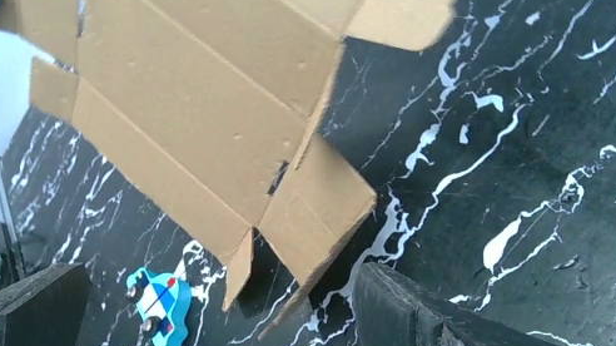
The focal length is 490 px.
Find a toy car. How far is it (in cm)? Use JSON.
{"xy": [160, 295], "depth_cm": 36.9}
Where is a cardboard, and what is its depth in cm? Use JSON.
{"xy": [194, 28], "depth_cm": 26.6}
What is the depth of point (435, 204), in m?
0.26
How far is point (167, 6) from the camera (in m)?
0.27
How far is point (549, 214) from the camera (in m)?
0.22
